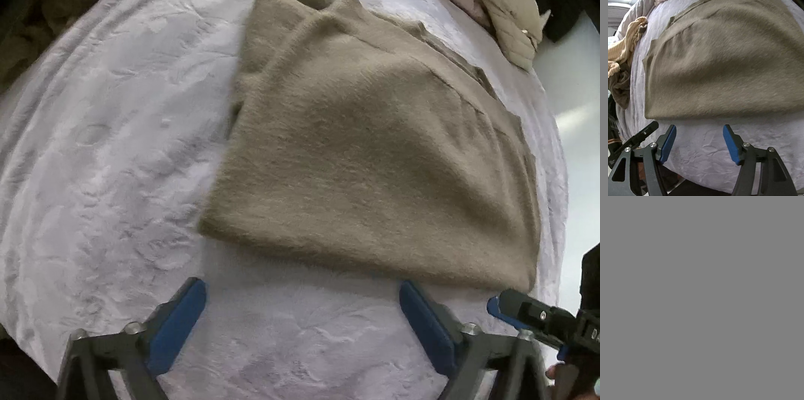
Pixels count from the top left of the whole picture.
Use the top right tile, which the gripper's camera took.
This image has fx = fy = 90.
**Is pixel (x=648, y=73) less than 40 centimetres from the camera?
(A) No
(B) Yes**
B

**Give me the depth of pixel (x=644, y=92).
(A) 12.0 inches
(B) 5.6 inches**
A

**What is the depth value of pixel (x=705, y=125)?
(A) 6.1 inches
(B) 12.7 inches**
A

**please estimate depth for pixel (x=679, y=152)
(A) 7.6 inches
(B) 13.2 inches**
A

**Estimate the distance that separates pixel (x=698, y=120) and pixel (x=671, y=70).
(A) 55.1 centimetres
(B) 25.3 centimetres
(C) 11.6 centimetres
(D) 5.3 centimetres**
C

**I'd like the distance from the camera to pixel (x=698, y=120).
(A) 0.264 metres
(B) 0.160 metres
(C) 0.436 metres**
B

